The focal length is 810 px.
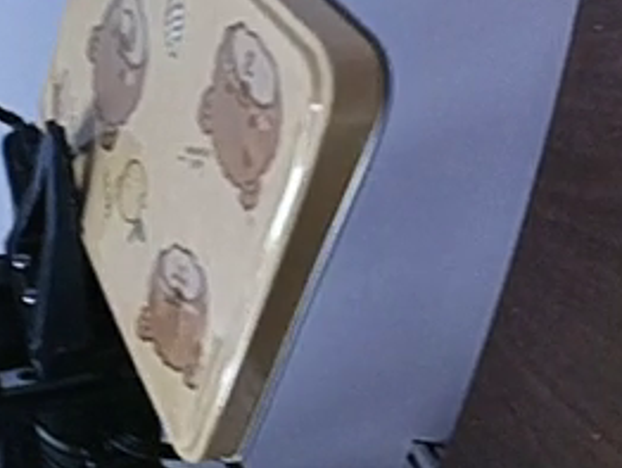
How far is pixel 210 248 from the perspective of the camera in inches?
7.34

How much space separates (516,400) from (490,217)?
18.1cm

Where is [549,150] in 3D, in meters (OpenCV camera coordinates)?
(0.182, -0.059, 0.594)

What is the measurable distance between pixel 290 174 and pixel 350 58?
0.98 inches

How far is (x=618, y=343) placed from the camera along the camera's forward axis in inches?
17.52

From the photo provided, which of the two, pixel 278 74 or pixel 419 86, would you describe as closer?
pixel 278 74

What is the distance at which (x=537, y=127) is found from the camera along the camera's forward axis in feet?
2.19

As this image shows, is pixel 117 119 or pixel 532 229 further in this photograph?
pixel 532 229

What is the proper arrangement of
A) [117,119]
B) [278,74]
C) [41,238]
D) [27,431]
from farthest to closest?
[27,431], [41,238], [117,119], [278,74]

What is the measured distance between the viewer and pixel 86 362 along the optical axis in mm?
278

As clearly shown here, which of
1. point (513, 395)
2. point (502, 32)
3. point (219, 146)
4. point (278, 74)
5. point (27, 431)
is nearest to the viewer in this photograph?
point (278, 74)

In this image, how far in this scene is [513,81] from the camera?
25.87 inches

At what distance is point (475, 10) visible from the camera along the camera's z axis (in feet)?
2.11

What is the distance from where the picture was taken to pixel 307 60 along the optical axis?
0.15 meters

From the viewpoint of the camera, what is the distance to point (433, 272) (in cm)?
68.0

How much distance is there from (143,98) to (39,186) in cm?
7.3

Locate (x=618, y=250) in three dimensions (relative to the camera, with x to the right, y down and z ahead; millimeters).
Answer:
(186, 14, 468)

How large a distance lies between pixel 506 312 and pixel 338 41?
0.48 meters

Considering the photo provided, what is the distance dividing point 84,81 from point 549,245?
38.7 centimetres

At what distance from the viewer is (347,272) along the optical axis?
26.45 inches

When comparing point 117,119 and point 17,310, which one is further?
point 17,310

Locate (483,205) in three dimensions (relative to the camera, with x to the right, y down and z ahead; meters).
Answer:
(0.145, -0.022, 0.674)

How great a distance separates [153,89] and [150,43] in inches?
0.57
